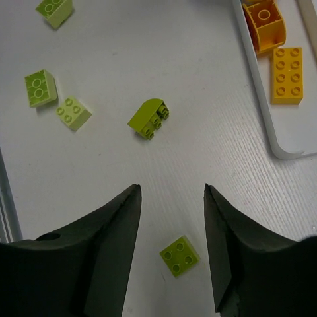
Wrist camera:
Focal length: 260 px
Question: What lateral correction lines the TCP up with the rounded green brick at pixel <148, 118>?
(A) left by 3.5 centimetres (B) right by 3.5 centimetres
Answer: A

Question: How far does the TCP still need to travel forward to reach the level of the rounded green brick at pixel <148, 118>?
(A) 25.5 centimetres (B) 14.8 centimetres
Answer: B

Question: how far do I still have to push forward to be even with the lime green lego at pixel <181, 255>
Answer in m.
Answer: 0.016 metres

